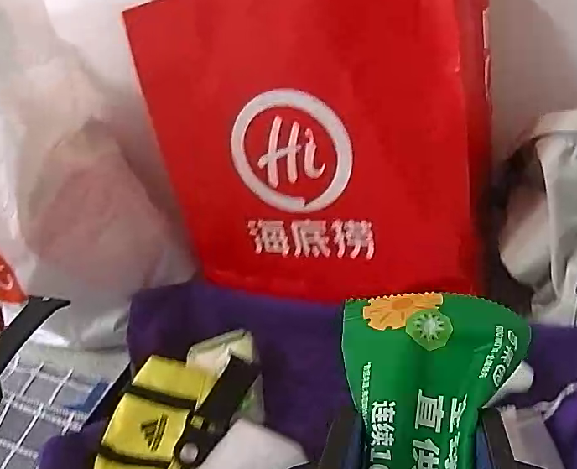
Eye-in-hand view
(1) Say whether the surface at (64, 217) is located less than 30 centimeters from the camera that shot this.
Solution: nope
(2) Is the surface at (58, 269) located more distant from the camera compared to the surface at (386, 189)?
Solution: yep
(3) How much farther off is the surface at (41, 116) than the surface at (259, 20) in cm?
Solution: 5.6 centimeters
(4) From where the camera stands, is the surface at (348, 57) or the surface at (45, 106) closer?
Solution: the surface at (348, 57)
